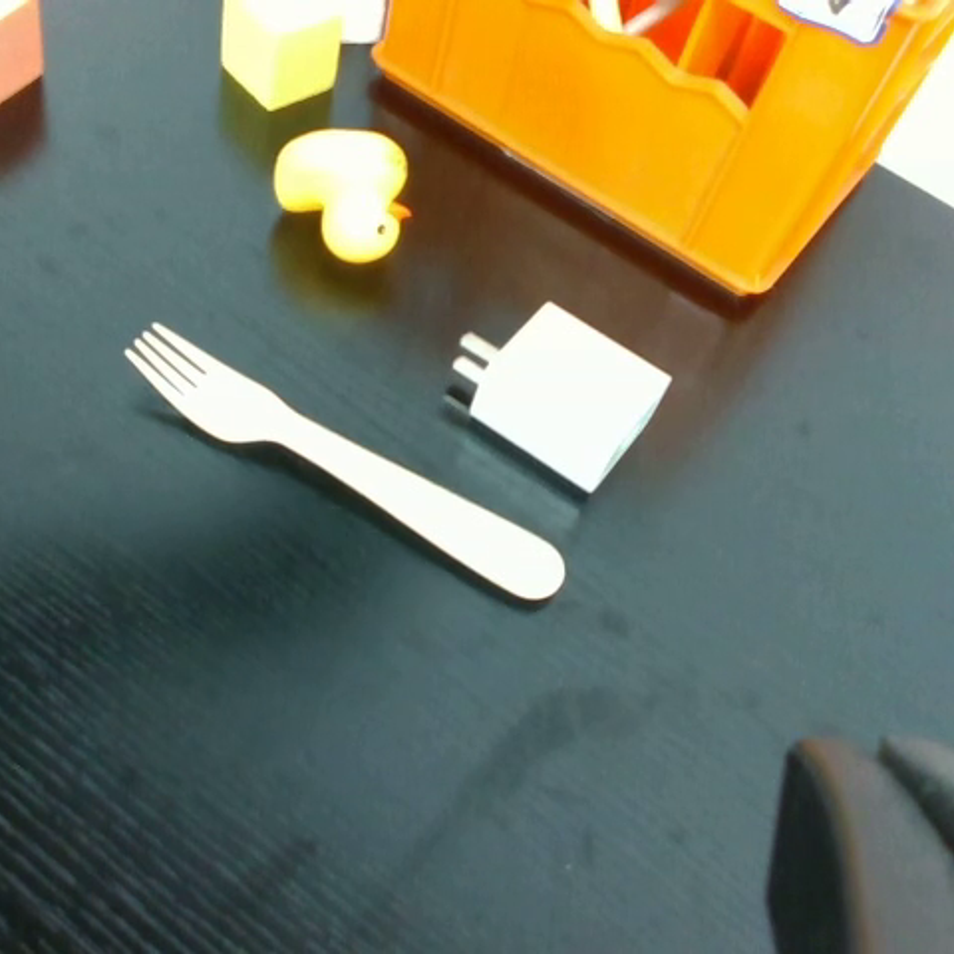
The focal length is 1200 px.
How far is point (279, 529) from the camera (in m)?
0.389
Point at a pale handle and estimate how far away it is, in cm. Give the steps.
Location: (505, 555)
Opposite edges: (285, 432), (561, 585)
Size in the image = √((561 - 285)² + (585 - 432)²) = 316 px
True size ≈ 10.5 cm
Depth = focal length · true size / size in the image = 1200 · 10.5 / 316 = 39.9 cm
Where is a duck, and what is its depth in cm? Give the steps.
Location: (342, 173)
Opposite edges: (342, 130), (342, 259)
Size in the image = 259 - 130 = 129 px
True size ≈ 4.7 cm
Depth = focal length · true size / size in the image = 1200 · 4.7 / 129 = 43.7 cm
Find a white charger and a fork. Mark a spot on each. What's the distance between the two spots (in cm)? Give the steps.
White charger: at (563, 392), depth ≈ 40.9 cm
Fork: at (223, 402), depth ≈ 40.9 cm
Difference in the image plane ≈ 11.5 cm
Depth difference = 40.9 - 40.9 = 0.0 cm
Total distance = √(difference in the image plane² + depth difference²) = √(11.5² + 0.0²) = 11.5 cm
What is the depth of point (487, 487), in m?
0.414
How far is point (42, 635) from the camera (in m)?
0.353
